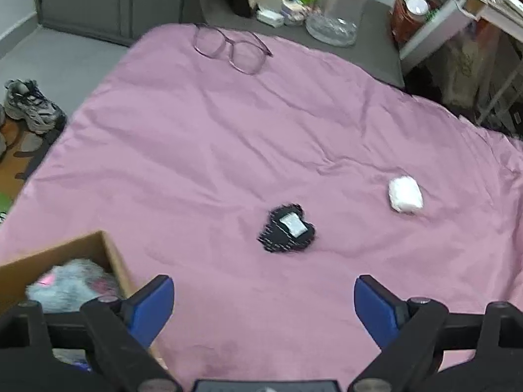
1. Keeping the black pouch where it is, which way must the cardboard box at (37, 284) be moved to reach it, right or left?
Right
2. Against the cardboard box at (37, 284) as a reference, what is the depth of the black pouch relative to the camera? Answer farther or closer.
Farther
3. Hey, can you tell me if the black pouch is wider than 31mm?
Yes
